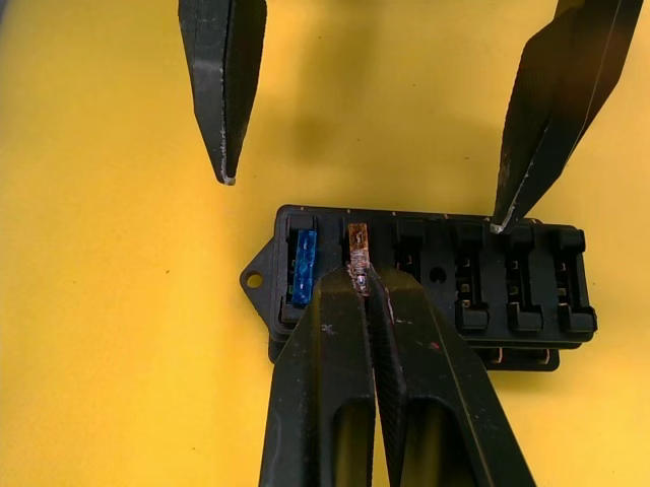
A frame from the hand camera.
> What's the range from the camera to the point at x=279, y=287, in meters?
It's 0.118 m away.
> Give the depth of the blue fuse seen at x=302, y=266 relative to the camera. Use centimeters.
11.8 cm from the camera.
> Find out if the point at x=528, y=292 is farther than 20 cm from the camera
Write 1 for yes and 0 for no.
0
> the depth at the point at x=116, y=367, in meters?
About 0.123 m.
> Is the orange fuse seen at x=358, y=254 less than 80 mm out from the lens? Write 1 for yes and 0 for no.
0
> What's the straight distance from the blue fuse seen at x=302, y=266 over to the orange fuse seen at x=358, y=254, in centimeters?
Around 2.1 cm.
